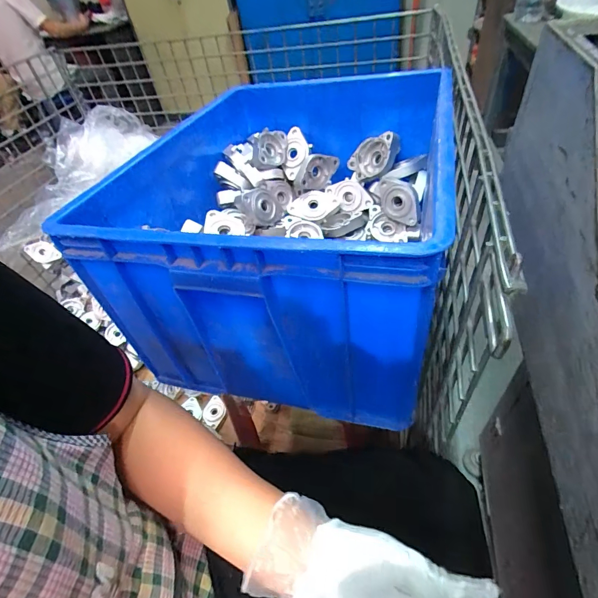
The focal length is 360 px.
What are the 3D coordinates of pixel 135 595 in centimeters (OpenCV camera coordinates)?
(-12.7, 23.1, 28.2)

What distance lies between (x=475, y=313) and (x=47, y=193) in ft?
3.971

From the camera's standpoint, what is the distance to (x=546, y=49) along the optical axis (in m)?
0.414

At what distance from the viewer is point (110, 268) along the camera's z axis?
398 mm

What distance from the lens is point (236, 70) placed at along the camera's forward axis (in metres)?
1.070

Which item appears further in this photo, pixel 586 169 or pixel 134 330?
pixel 134 330

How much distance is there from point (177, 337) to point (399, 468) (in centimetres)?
38.3

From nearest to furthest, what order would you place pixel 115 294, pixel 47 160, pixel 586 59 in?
pixel 586 59 → pixel 115 294 → pixel 47 160

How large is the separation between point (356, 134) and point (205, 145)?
331mm

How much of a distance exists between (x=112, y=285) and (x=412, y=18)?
3.144 ft

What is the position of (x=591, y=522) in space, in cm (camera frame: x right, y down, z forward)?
(21.0, 16.0, 25.9)

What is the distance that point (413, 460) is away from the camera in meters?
0.549

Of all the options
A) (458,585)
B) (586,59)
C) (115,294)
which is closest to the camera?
(458,585)

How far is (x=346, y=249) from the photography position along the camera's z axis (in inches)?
11.09

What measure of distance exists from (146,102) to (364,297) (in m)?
1.170

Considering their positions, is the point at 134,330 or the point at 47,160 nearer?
the point at 134,330

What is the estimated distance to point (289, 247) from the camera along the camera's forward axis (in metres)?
0.297

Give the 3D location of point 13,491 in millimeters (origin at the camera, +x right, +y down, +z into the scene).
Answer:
(-143, 96, 181)

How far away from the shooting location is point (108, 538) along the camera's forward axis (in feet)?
0.790

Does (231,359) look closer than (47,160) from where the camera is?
Yes

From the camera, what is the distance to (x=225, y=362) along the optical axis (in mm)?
480

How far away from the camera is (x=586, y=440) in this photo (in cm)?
27.1

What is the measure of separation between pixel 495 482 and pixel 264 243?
73.8 cm
